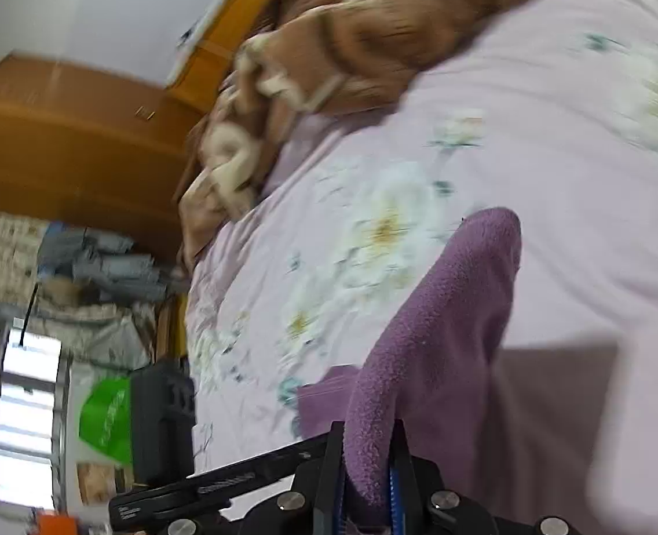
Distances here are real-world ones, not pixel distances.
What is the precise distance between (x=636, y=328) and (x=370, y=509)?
230 millimetres

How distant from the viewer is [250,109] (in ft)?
2.110

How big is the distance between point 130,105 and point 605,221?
1875 millimetres

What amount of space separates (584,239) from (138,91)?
197.8cm

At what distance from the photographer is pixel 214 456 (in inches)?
27.12

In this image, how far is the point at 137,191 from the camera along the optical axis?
5.143ft

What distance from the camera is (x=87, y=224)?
158.6cm

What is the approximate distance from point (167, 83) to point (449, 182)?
5.971 feet

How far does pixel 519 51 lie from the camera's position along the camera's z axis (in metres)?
0.364

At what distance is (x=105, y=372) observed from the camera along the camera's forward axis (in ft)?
4.642

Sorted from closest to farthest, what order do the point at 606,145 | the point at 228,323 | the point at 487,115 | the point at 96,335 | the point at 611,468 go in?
the point at 611,468 < the point at 606,145 < the point at 487,115 < the point at 228,323 < the point at 96,335

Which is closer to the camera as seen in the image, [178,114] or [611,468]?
[611,468]

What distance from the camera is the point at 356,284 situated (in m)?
0.491

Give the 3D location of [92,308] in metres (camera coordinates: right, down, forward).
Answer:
(-1.149, 0.132, 1.450)

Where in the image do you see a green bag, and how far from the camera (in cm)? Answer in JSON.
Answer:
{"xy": [107, 412], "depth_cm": 125.8}

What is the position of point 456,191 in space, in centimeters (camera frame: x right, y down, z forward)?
(14.1, -9.0, 38.2)

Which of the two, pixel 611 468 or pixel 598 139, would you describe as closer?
pixel 611 468

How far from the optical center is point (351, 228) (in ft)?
1.763
